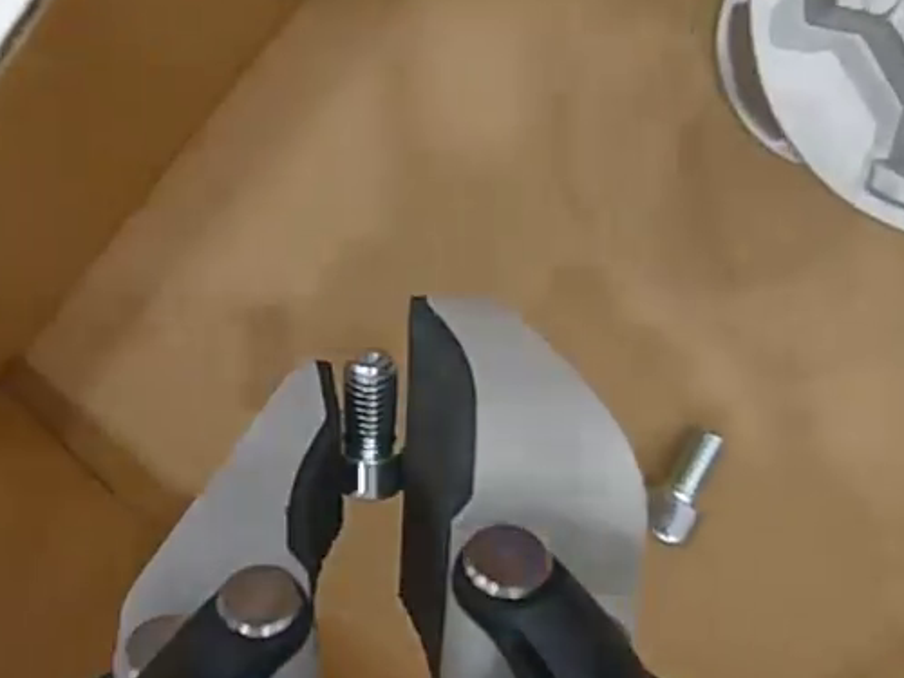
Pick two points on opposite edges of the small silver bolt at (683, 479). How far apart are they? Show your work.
True size ≈ 2.3 cm
Opposite edges: (662, 541), (701, 428)
Size in the image = √((701 − 662)² + (541 − 428)²) = 120 px
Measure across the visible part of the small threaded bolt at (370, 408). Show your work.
True size ≈ 2.0 cm
Opposite edges: (369, 351), (372, 499)
Size in the image = √((372 − 369)² + (499 − 351)²) = 148 px
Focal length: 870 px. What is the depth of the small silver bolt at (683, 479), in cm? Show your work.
Distance = focal length × true size ÷ size in the image = 870 × 2.3 ÷ 120 = 16.7 cm
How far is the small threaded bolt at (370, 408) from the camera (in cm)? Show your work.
Distance = focal length × true size ÷ size in the image = 870 × 2.0 ÷ 148 = 11.8 cm
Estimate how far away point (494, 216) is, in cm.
16.5
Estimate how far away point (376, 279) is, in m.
0.17
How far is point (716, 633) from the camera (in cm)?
17.9
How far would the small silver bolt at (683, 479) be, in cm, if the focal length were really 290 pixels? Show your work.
Distance = focal length × true size ÷ size in the image = 290 × 2.3 ÷ 120 = 5.6 cm
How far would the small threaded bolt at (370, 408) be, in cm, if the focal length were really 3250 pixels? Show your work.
Distance = focal length × true size ÷ size in the image = 3250 × 2.0 ÷ 148 = 43.9 cm
